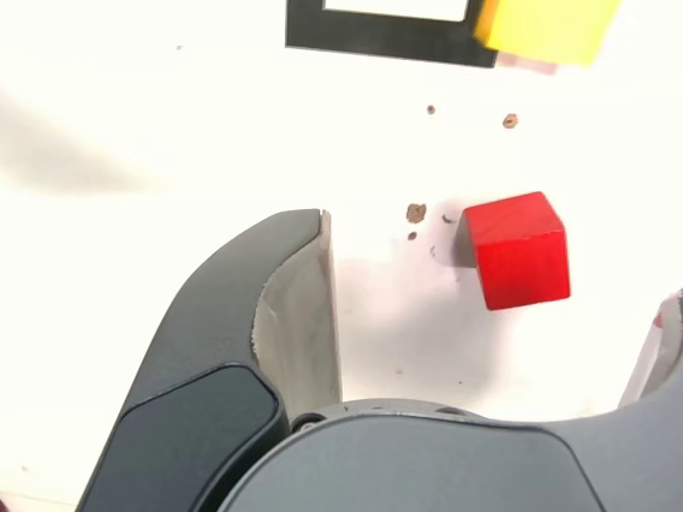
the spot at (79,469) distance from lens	43.0 centimetres.
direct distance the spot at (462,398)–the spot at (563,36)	23.6 centimetres.
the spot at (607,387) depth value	30.8 centimetres.
